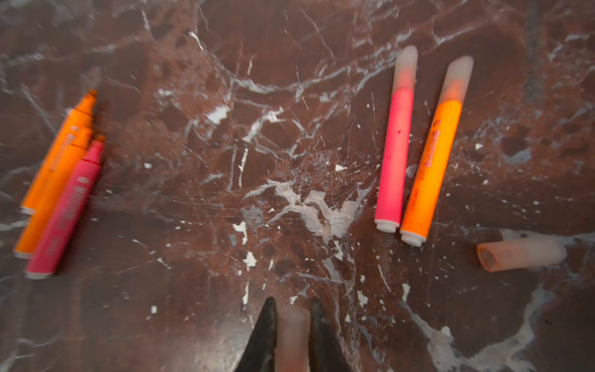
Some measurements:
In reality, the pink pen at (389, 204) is 0.015 meters wide.
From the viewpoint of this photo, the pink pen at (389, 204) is 0.139 meters away.
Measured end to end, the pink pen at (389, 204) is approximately 0.136 meters.
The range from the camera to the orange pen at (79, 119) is 0.204 meters.
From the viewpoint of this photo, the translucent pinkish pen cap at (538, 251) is 0.123 meters away.
